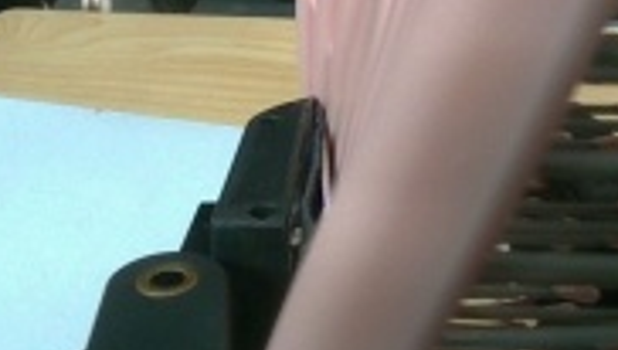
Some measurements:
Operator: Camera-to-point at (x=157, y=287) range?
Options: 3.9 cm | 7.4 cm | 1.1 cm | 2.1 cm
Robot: 7.4 cm
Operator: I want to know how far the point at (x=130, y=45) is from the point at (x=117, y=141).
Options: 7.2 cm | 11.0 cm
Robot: 11.0 cm
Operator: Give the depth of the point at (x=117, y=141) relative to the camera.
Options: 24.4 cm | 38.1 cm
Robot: 38.1 cm
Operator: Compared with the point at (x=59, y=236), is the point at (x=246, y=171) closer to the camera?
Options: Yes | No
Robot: Yes
